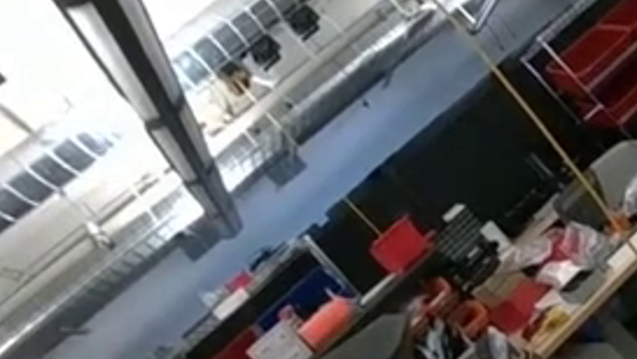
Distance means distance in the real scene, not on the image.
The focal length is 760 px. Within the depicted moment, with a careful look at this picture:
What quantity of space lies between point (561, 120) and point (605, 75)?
399 mm

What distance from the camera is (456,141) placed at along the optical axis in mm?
4871

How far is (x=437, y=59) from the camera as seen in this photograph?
518.3 centimetres

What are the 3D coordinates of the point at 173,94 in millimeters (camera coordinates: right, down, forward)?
(-518, -316, 3028)

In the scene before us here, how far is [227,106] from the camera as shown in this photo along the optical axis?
4896mm

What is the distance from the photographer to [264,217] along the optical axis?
16.959 ft

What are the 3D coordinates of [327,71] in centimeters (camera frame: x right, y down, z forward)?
(8.9, -69.8, 501.7)

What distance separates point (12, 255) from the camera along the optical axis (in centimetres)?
473.0

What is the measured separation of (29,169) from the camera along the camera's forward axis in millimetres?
3957

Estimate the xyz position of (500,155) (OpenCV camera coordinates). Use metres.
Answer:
(1.191, -0.161, 4.804)

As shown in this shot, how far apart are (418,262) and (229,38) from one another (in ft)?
7.564

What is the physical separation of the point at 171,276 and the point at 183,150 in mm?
1785

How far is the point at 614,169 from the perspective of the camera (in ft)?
9.501

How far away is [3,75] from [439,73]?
8.670ft

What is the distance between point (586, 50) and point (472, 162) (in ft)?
3.440

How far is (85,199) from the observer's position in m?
4.743

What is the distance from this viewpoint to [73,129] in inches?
157.07
